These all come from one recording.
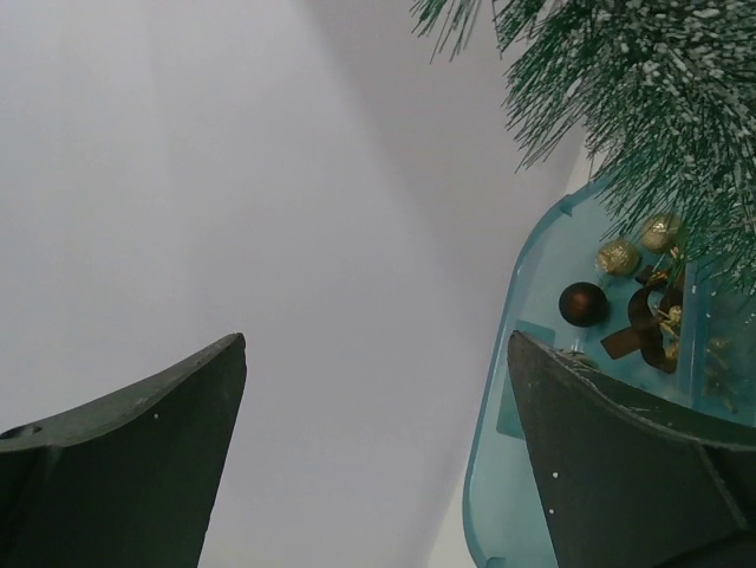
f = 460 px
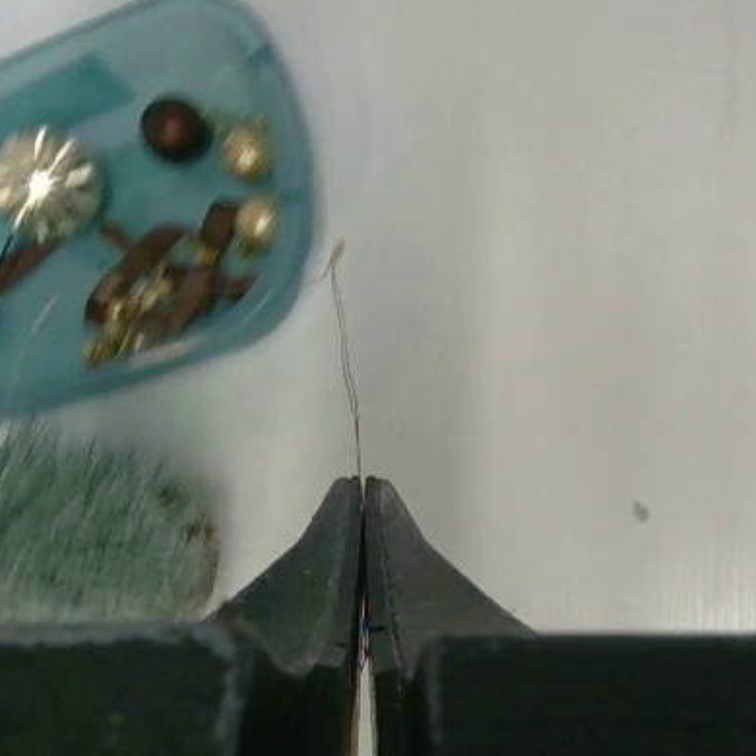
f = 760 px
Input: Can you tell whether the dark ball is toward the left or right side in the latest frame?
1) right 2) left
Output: 2
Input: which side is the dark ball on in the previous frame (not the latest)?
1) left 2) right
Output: 2
